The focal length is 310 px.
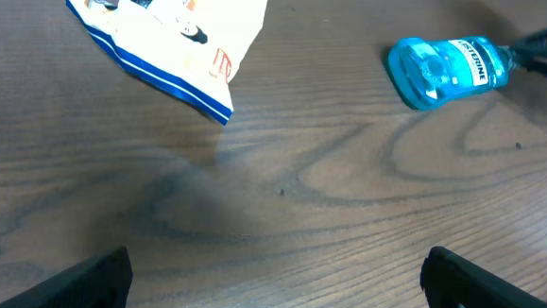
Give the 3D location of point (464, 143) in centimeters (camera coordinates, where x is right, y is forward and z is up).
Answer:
(20.1, 31.9, 1.1)

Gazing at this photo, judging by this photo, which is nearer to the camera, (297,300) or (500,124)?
(297,300)

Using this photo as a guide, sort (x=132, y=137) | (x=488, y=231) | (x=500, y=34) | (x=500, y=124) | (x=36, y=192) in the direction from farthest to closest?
(x=500, y=34), (x=500, y=124), (x=488, y=231), (x=132, y=137), (x=36, y=192)

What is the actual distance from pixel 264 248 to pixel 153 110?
5.22 inches

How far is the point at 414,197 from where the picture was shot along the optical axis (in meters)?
0.27

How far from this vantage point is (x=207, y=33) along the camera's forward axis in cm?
20.3

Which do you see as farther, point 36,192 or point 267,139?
point 267,139

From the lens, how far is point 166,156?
0.22m

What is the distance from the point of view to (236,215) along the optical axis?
0.22m

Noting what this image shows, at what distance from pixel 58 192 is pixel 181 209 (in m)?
0.08

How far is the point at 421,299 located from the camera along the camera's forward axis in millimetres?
238

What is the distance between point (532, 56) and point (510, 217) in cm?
16.9

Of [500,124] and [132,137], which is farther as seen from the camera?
[500,124]

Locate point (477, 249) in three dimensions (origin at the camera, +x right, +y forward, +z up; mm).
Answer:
(184, 272, -86)

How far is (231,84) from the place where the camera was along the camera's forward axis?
26.4cm

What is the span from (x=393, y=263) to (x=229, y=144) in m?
0.16

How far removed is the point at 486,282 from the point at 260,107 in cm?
21.5

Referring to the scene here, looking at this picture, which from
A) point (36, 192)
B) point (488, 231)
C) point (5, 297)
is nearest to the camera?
point (5, 297)

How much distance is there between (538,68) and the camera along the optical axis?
12.58 inches

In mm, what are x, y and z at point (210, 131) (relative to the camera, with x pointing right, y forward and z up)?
(-50, 241, 17)

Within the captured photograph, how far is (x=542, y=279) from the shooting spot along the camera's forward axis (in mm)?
280

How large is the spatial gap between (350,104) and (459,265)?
230 mm

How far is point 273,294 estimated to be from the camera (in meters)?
0.21
